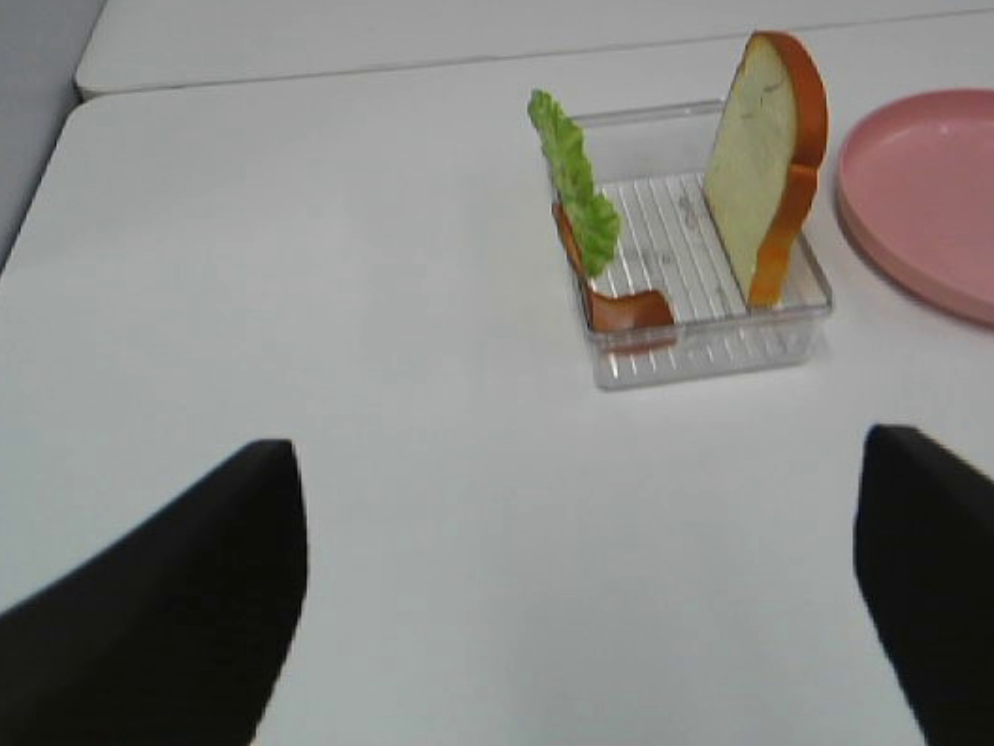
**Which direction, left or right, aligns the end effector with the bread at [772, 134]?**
right

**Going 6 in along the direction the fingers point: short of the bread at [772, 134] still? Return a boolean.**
True

